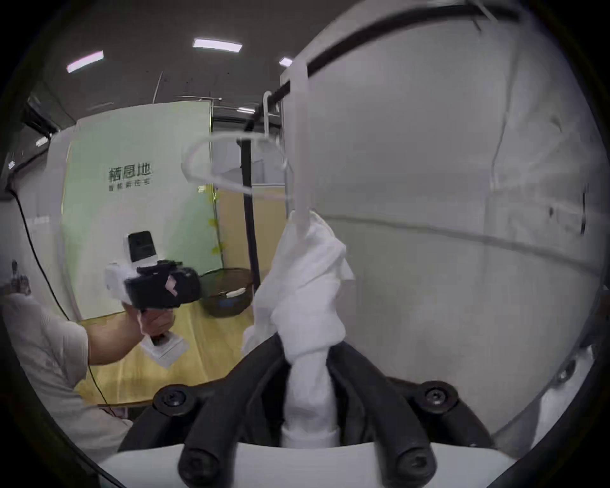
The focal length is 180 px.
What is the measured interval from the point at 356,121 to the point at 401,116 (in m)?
0.151

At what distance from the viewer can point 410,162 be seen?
343 mm

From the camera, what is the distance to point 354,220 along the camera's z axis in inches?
21.34

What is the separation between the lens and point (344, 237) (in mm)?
597

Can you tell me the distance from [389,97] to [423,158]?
18.9cm

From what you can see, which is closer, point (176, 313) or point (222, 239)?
point (176, 313)

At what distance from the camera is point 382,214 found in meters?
0.444

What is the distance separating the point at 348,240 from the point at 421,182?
0.302 m

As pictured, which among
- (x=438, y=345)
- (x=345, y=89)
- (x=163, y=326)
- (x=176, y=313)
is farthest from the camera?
(x=176, y=313)

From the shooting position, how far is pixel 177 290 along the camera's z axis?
14.6 cm

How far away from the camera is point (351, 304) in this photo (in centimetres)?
62.6

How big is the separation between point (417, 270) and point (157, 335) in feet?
1.791

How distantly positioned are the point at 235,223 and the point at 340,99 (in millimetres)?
1017

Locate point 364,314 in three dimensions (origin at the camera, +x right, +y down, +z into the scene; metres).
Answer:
(0.203, 0.240, 0.570)

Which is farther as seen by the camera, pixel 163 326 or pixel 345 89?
pixel 345 89

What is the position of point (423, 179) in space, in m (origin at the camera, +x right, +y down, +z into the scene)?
(0.259, -0.143, 0.326)

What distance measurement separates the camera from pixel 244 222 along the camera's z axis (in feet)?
4.106

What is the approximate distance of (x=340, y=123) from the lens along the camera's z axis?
492mm

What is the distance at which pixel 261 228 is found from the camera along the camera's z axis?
1337 mm

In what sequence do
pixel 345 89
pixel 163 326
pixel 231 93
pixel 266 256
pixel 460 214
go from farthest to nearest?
pixel 231 93
pixel 266 256
pixel 345 89
pixel 460 214
pixel 163 326

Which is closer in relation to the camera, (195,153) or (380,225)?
(380,225)

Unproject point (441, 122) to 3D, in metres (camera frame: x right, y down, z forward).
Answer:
(0.282, -0.252, 0.245)

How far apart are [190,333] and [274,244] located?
908 mm
